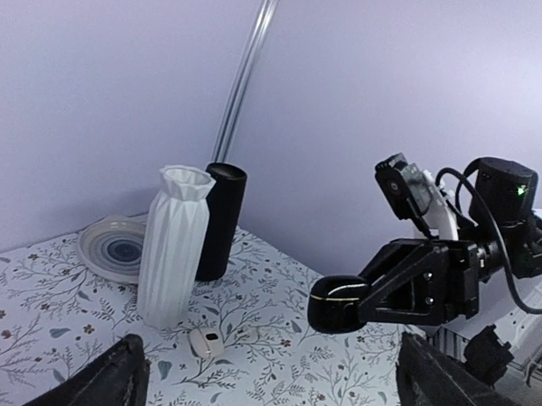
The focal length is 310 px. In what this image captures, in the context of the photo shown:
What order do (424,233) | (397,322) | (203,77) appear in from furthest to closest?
(203,77)
(424,233)
(397,322)

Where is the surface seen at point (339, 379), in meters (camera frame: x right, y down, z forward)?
(0.110, 0.286, 0.435)

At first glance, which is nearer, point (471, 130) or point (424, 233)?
point (424, 233)

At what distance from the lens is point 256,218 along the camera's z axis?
0.85 meters

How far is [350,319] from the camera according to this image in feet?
0.69

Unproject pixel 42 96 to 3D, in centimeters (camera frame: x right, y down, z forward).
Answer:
(-36.4, -16.9, 37.6)

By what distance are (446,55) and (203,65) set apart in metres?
0.55

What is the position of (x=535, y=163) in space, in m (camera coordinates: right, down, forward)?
(0.561, -0.081, 0.484)

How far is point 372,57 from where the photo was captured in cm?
61.8

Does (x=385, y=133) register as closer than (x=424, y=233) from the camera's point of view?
No

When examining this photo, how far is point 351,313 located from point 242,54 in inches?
28.57

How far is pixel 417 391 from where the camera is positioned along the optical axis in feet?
0.26

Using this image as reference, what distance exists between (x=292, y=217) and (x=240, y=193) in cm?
29.8

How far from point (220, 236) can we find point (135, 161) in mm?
267

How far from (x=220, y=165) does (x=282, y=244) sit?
1.177 ft

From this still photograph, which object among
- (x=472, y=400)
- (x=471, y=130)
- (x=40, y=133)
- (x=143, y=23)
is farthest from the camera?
(x=471, y=130)

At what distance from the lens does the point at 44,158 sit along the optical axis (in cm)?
42.7

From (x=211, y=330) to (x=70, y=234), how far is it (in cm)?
35.4

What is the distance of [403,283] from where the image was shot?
21.2 cm

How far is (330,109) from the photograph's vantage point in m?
0.69

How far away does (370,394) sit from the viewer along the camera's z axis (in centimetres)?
41.6

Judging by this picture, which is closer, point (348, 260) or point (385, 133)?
point (385, 133)

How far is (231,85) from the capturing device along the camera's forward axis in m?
0.77
